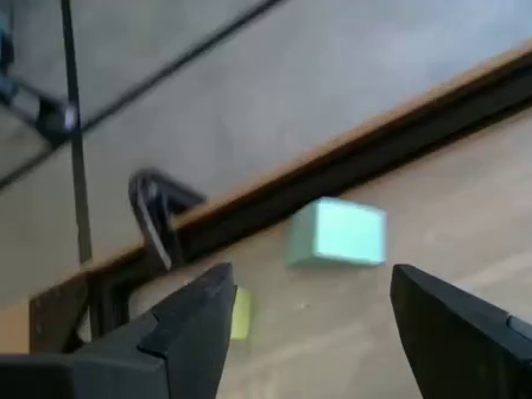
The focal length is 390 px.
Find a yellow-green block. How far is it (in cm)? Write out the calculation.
Location: (241, 331)
Edge pixels: (239, 340), (244, 289)
Apparent size = √((244 − 239)² + (340 − 289)²) = 51 px
True size ≈ 3.0 cm
Distance = focal length × true size / apparent size = 390 × 3.0 / 51 = 22.9 cm
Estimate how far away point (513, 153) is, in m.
0.19
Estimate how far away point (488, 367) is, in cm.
6.4
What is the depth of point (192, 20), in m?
1.70
